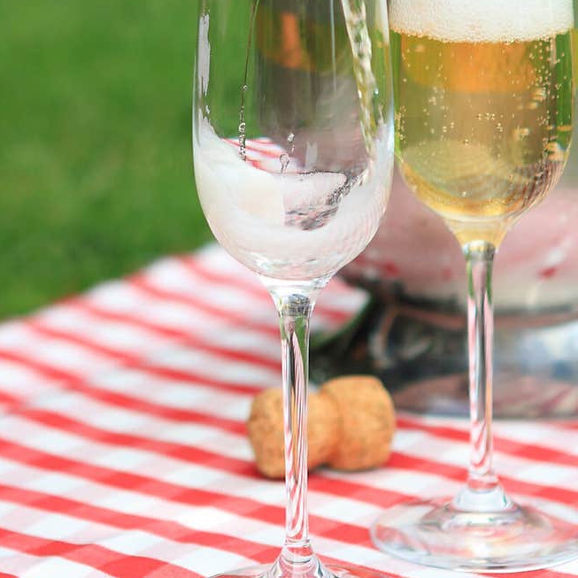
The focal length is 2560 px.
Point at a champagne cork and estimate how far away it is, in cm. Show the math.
Pixel: (328, 426)
Opposite edges: (250, 436), (394, 417)
Span in pixels = sqrt((394 - 250)^2 + (436 - 417)^2) = 145 px
Real span ≈ 4.9 cm
Depth = focal length * real span / span in pixels = 2560 * 4.9 / 145 = 86.5 cm
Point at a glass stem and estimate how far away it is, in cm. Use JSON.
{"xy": [295, 438], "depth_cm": 73.6}
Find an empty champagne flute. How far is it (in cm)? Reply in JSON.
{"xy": [293, 187], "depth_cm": 70.2}
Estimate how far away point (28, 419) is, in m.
0.937
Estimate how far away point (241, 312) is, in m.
1.072
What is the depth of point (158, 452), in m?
0.895
